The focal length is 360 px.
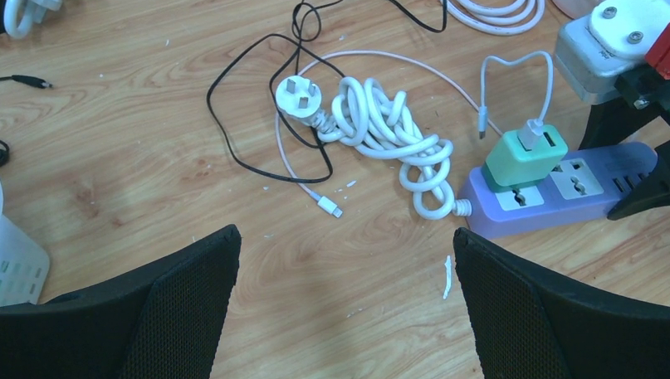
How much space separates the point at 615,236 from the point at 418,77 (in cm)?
22.0

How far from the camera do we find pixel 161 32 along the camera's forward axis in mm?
342

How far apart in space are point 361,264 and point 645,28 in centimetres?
21.8

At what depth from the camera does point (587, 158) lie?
10.90 inches

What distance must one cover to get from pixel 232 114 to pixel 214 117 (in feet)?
0.049

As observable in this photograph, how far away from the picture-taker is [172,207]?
28.6 centimetres

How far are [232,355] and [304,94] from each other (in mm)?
197

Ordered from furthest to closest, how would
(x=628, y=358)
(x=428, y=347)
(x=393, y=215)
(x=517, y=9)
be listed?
(x=517, y=9) → (x=393, y=215) → (x=428, y=347) → (x=628, y=358)

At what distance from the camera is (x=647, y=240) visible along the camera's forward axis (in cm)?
29.2

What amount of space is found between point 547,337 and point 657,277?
0.302 metres

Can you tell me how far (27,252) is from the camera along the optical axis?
0.775 feet

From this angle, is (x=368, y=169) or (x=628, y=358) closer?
(x=628, y=358)

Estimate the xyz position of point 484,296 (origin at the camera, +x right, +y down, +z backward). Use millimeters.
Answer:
(48, 34, -113)

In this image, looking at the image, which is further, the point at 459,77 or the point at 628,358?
the point at 459,77

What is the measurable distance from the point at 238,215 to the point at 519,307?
0.763 ft

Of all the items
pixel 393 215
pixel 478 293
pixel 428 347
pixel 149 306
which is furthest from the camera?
pixel 393 215

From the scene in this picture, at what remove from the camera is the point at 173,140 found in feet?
1.002

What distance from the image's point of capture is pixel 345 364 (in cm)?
25.3

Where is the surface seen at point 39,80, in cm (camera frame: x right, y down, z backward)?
(-25.5, -9.4, -31.5)

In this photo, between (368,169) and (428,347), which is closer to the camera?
(428,347)

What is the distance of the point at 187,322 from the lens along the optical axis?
0.338 ft

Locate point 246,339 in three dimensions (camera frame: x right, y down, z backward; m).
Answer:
(-0.063, 0.107, -0.256)

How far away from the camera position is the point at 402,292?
271 mm
